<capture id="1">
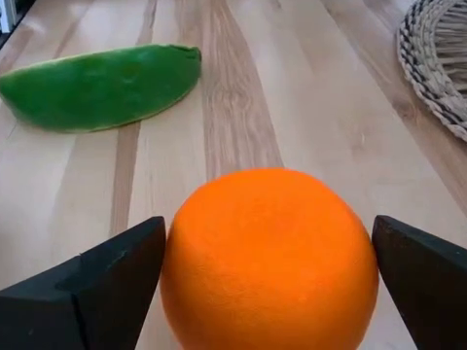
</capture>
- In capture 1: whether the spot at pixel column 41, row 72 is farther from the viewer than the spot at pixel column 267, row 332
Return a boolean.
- true
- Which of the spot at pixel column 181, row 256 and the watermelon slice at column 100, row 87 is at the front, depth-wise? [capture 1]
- the spot at pixel column 181, row 256
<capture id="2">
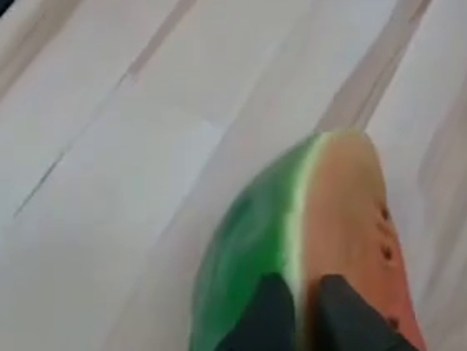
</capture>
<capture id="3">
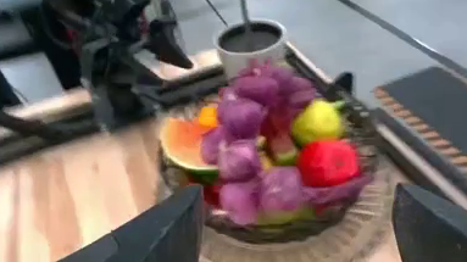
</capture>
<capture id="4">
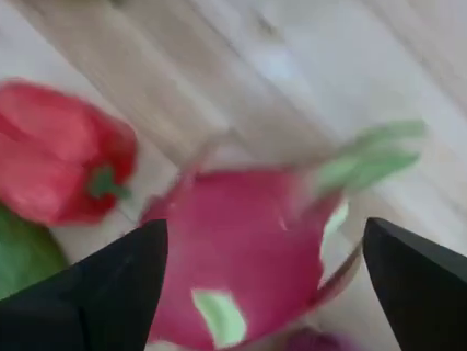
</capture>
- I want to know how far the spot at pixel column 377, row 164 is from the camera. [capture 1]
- 19.0 cm
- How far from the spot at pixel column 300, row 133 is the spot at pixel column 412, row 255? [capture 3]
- 47.3 cm
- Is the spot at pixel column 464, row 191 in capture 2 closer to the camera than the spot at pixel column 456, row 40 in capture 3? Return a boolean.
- true
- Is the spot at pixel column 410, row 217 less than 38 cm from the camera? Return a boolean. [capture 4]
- true
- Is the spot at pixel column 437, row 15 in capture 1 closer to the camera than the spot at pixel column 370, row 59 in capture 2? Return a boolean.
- false
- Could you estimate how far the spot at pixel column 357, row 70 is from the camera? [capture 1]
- 25.4 cm
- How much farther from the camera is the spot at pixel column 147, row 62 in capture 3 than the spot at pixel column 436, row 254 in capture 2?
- 56.2 cm
